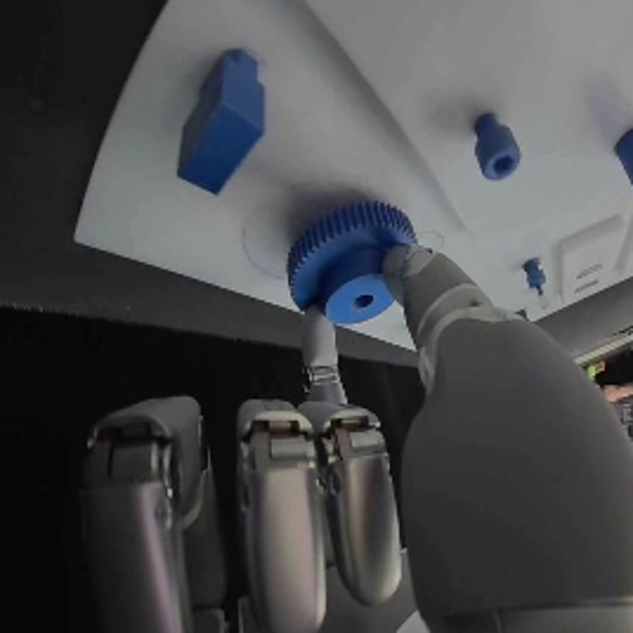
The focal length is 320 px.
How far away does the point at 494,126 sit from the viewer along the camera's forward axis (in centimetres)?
7.9

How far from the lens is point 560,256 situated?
0.585 ft

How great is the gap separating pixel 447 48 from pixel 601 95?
2.38 inches

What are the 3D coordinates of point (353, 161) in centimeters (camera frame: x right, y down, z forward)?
(1.2, -4.6, 11.3)

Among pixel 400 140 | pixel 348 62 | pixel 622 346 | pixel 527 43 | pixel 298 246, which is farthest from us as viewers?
pixel 622 346

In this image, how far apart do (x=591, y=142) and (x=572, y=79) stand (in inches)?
1.37

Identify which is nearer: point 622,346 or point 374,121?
point 374,121

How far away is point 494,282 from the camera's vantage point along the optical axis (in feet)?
0.69

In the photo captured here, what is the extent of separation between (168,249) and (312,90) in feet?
0.27

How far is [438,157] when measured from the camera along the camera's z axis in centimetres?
9.6

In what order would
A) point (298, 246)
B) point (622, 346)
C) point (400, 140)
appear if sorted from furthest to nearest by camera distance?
point (622, 346)
point (298, 246)
point (400, 140)

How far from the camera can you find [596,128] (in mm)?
80

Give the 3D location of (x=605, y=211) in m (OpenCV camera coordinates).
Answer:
(0.176, -0.062, 0.141)

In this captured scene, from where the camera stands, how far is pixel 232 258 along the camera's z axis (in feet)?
0.48

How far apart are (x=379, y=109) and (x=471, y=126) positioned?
0.097 feet

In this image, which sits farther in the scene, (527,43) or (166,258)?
(166,258)

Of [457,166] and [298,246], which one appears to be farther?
[298,246]

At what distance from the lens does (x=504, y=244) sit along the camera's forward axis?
6.64 inches

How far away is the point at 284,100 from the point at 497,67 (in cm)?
6.1

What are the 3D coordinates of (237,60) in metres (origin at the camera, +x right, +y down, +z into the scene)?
(-0.023, -0.052, 0.074)

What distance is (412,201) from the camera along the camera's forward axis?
0.13 meters

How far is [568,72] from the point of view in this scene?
65 mm

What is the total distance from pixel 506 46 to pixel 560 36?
17mm
